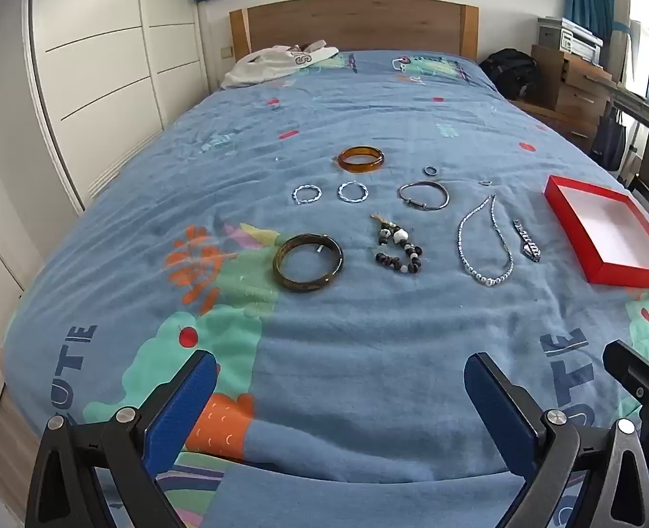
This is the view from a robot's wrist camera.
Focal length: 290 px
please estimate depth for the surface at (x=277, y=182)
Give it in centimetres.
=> 43.2
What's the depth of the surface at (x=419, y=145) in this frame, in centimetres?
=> 49.9
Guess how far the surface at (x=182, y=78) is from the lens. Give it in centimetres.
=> 137.5
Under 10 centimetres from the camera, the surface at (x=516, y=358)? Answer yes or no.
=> No.
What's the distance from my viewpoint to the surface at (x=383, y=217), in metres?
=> 0.358
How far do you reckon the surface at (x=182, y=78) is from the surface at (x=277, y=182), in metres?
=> 1.605
